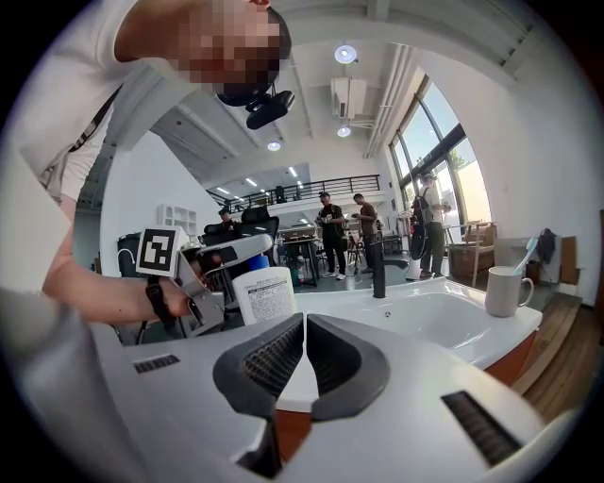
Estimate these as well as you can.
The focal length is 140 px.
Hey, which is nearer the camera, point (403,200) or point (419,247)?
point (419,247)

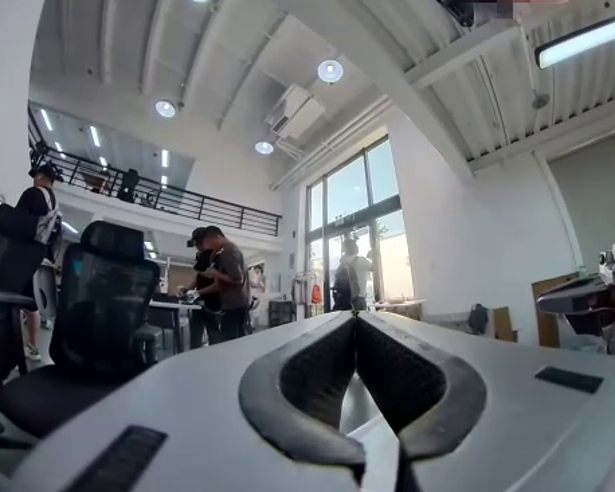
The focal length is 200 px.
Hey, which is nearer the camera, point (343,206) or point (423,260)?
point (423,260)

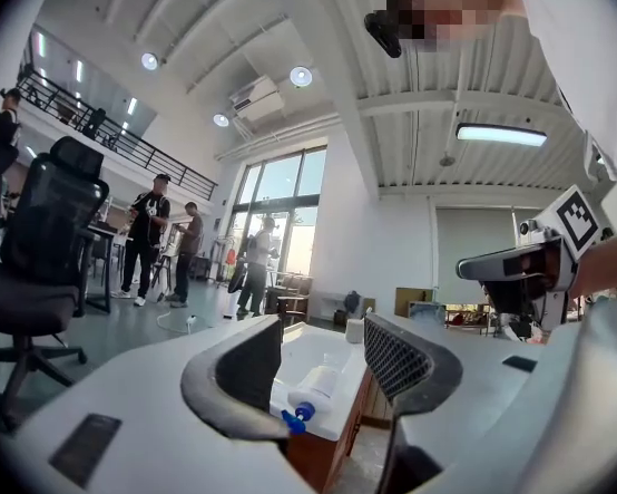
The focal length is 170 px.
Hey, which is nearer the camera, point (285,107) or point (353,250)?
point (353,250)

